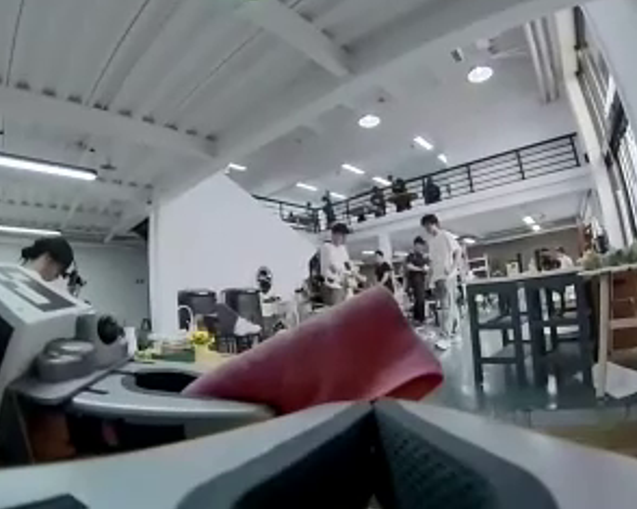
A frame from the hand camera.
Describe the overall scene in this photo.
A wrist or gripper camera looks out over a large, bright indoor space with a white ceiling, lamps and an upper level behind a dark railing. A reddish piece of material is in front of the gripper, with grey equipment to the left. Several people stand in the background, and dark stools are on the right.
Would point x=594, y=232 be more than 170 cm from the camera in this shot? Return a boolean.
True
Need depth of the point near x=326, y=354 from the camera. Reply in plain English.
The point near x=326, y=354 is at a depth of 17 cm.
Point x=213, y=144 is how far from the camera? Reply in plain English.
The range from the camera to point x=213, y=144 is 354 cm.
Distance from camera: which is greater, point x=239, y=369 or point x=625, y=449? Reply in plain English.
In this photo, of point x=239, y=369 and point x=625, y=449, the more distant one is point x=625, y=449.
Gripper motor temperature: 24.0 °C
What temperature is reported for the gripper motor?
24.0 °C
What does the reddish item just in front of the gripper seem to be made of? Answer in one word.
Fabric
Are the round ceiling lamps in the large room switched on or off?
Switched on
